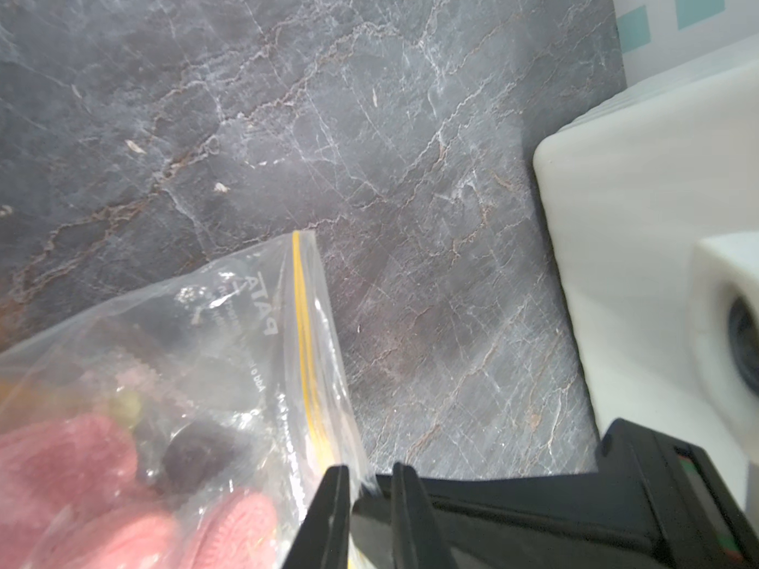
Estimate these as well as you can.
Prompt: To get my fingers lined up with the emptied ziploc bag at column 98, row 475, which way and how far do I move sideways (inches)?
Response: 2.9 inches to the left.

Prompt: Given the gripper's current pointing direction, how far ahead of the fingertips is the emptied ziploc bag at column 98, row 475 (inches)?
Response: About 0.2 inches.

